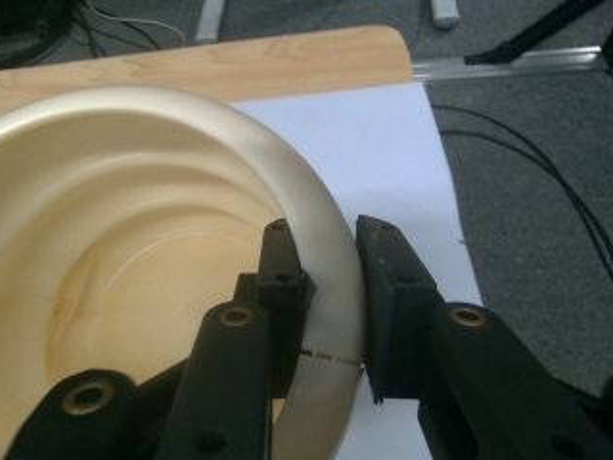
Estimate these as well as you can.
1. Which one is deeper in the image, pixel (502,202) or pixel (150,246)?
pixel (502,202)
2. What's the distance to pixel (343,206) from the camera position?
25 cm
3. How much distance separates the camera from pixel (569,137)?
104 cm
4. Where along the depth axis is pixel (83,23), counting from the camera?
148 cm
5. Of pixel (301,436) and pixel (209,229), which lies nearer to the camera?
pixel (301,436)
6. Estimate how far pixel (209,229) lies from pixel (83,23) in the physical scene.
170 cm
